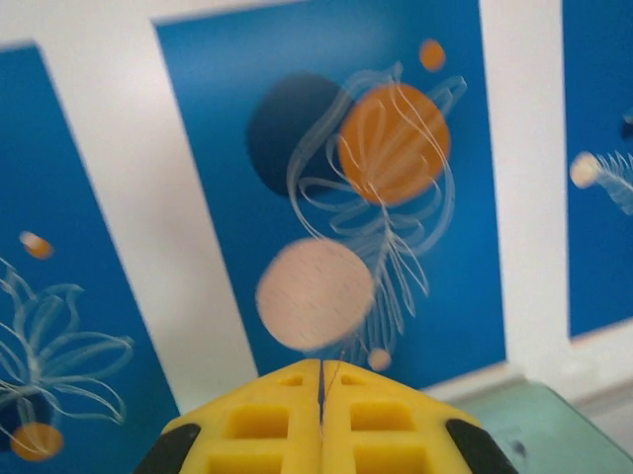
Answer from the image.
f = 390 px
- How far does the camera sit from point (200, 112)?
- 471mm
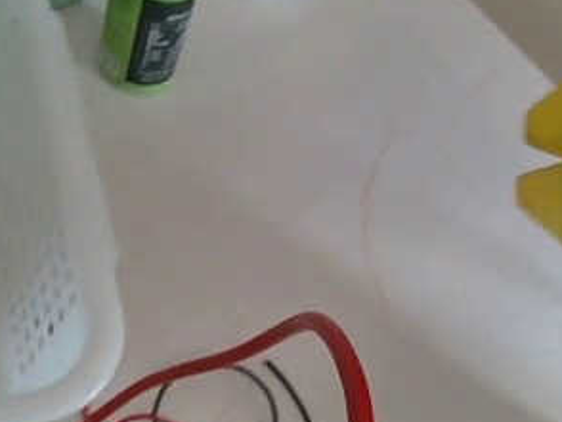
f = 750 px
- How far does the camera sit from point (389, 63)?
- 610mm
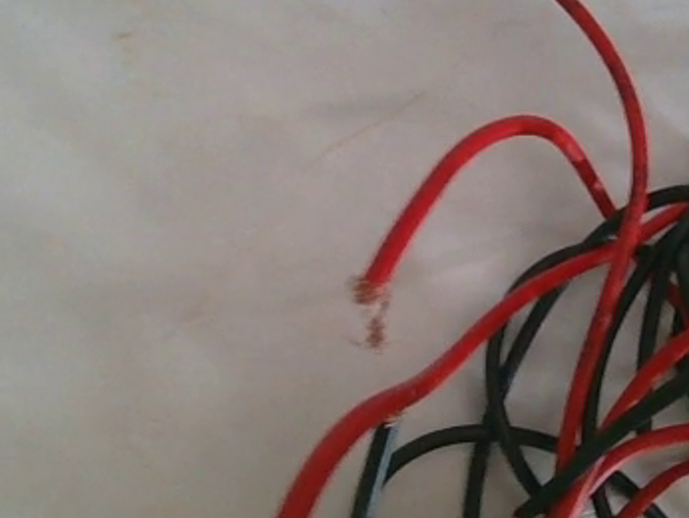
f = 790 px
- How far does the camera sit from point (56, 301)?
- 147mm
